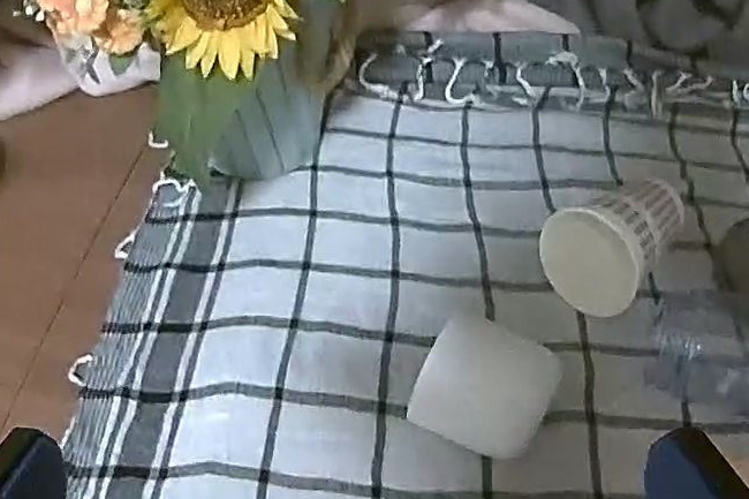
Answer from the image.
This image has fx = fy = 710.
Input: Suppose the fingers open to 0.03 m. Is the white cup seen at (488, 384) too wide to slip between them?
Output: Yes
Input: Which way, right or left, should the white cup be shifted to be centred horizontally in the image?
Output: left
